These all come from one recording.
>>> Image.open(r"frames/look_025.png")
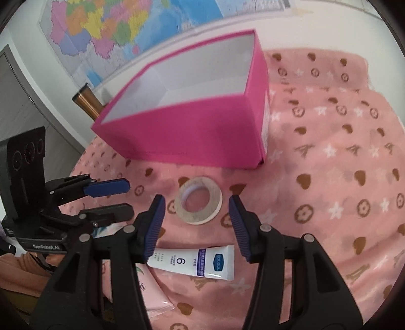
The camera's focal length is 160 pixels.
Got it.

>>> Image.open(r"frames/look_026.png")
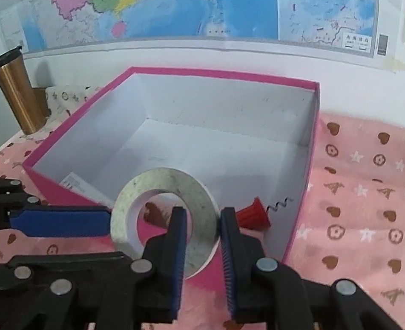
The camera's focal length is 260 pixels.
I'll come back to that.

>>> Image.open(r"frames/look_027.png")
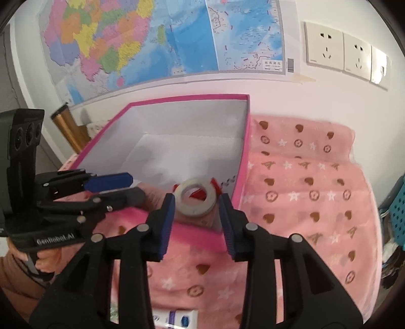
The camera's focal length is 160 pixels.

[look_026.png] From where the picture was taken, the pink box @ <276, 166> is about 34 centimeters away.
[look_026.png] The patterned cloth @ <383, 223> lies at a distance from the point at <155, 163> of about 32 centimeters.
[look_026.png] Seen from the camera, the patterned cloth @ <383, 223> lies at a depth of 25 centimeters.
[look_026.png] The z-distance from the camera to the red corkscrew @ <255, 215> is 26 centimeters.
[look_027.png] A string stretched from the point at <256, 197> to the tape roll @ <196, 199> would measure 10 centimeters.
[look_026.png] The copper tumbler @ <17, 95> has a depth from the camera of 45 centimeters.
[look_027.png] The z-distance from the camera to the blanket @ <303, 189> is 21 centimeters.
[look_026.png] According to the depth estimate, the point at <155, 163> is 38 centimeters from the camera.
